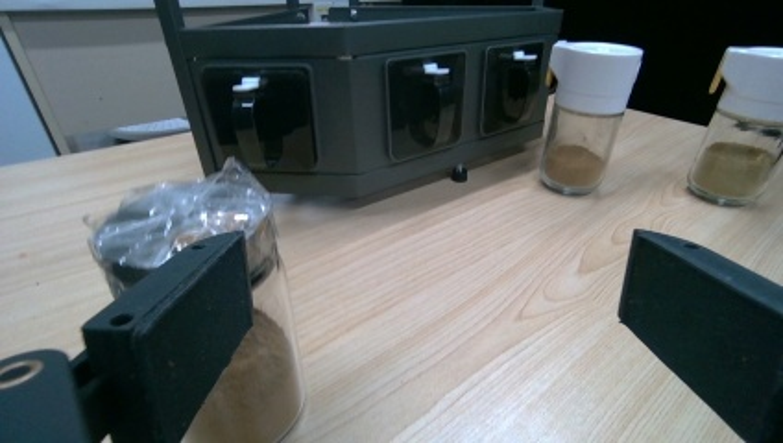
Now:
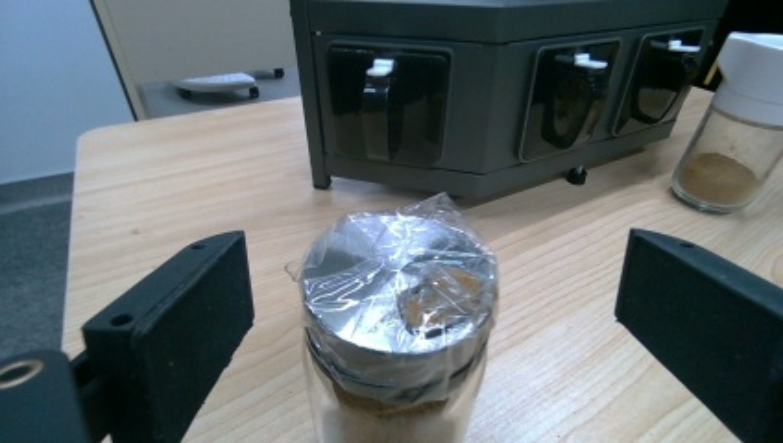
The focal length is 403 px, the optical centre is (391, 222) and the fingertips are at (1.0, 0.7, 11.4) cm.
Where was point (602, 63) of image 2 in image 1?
[446, 70]
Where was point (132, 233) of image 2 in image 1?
[19, 257]
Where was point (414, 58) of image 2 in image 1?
[276, 74]
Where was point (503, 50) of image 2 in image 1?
[353, 63]
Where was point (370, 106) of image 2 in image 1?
[239, 118]
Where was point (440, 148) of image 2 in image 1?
[315, 153]
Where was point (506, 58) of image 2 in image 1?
[358, 69]
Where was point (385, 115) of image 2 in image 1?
[253, 125]
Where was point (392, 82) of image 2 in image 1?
[259, 96]
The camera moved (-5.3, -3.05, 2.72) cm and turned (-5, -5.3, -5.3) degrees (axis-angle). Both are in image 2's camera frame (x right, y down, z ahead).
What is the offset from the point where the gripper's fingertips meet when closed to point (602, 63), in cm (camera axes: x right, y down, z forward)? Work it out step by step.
In image 1: (446, 70)
Lens distortion: small
Without the rotation = (446, 70) rotated by (5, 5.3, 5.3) degrees = (504, 33)
Shift in x = 504 - 602 = -98 px
Pixels from centre = 504 - 391 = 113 px
Depth = (focal length · move right - pixels from centre · move ahead) / shift = (403 · (-5.3) - 113 · 2.72) / (-98) = (-2135.9 - 307.36) / (-98) = -2443.26 / (-98) = 24.9 cm
Right of the camera ≈ 13.1 cm
Down from the camera ≈ -10.0 cm
From the fingertips = (right, down, depth) - fingertips = (13.1, -10.0, 24.9) - (1.0, 0.7, 11.4) = (12.1, -10.7, 13.5) cm
Between the fingers? no
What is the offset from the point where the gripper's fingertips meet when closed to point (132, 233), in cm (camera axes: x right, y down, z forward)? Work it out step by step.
In image 1: (19, 257)
Lens distortion: small
Without the rotation = (19, 257) rotated by (5, 5.3, 5.3) degrees = (83, 190)
Shift in x = 83 - 132 = -49 px
Pixels from centre = 83 - 391 = -308 px
Depth = (focal length · move right - pixels from centre · move ahead) / shift = (403 · (-5.3) - (-308) · 2.72) / (-49) = (-2135.9 - (-837.76)) / (-49) = -1298.14 / (-49) = 26.5 cm
Right of the camera ≈ -17.3 cm
Down from the camera ≈ 0.7 cm
From the fingertips = (right, down, depth) - fingertips = (-17.3, 0.7, 26.5) - (1.0, 0.7, 11.4) = (-18.3, 0.0, 15.1) cm
Between the fingers? no
